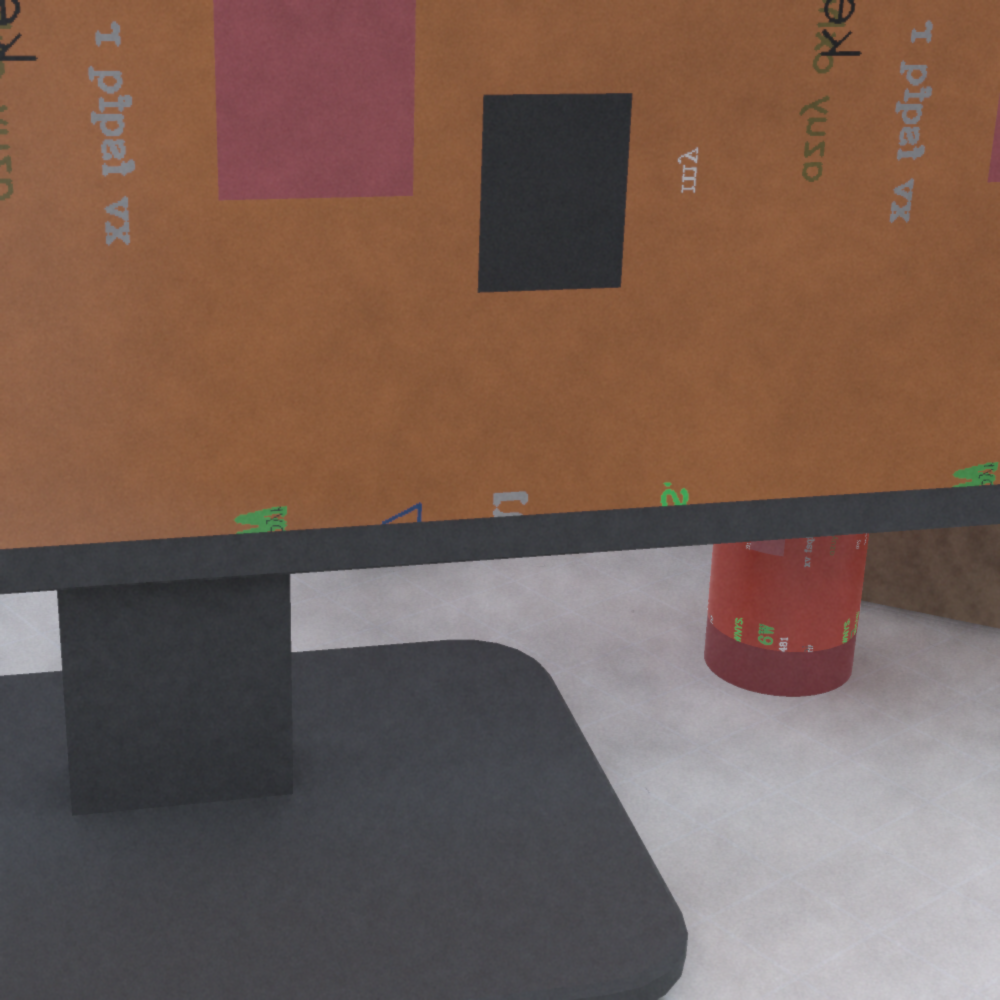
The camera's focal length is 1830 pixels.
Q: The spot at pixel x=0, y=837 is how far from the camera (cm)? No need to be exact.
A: Looks like 44 cm.
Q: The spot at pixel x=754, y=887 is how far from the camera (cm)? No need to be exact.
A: Looks like 45 cm.
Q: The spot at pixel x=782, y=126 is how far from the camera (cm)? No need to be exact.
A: Looks like 42 cm.
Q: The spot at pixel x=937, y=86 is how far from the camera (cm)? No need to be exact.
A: Looks like 42 cm.
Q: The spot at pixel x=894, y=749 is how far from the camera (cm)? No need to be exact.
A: Looks like 52 cm.
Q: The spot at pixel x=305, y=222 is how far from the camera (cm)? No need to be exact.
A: Looks like 40 cm.
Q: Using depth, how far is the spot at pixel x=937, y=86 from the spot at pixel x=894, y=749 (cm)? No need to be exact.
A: 19 cm
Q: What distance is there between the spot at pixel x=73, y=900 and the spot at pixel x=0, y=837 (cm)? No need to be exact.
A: They're about 3 cm apart.
